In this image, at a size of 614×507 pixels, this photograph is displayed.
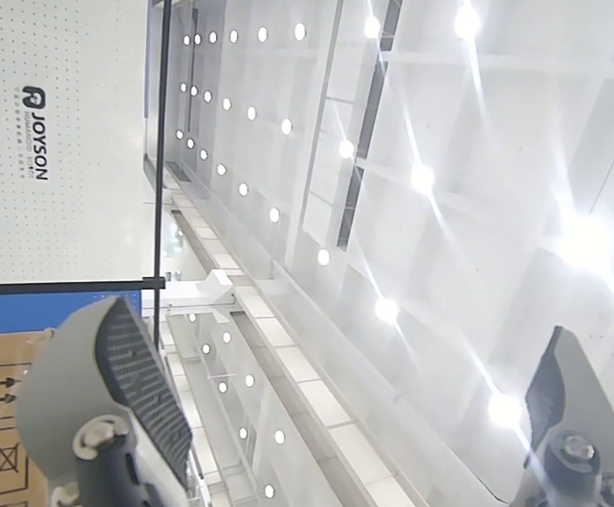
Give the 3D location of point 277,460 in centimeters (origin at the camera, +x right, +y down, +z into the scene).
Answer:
(-55.2, 371.4, 714.0)

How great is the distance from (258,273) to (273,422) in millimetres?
3066

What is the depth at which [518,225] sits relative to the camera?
4.047 m

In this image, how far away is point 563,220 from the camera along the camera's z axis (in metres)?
3.664

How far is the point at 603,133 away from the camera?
10.929 feet

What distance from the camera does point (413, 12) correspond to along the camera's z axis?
5.096m

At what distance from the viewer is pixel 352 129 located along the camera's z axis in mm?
6353

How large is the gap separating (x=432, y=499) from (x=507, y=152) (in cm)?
462.1

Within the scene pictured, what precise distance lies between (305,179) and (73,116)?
18.045 ft

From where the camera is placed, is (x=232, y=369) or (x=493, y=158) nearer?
(x=493, y=158)

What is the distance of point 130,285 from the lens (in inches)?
96.02

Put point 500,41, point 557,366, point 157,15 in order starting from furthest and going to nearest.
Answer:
point 500,41 → point 157,15 → point 557,366

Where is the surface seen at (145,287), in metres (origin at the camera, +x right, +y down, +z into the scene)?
(-0.936, 0.195, 2.476)

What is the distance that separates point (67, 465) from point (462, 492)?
19.677ft

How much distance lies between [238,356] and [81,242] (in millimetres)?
6492

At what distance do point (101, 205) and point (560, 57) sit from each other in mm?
3801

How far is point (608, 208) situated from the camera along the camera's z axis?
10.892 feet

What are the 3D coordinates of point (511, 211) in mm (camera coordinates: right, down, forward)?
(2056, -436, 4109)

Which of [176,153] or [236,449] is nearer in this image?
[236,449]

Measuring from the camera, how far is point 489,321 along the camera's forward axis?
4466 mm

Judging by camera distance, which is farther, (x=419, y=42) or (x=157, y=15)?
(x=419, y=42)

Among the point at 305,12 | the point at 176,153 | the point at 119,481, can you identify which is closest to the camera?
the point at 119,481

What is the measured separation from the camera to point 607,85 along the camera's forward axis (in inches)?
129.47
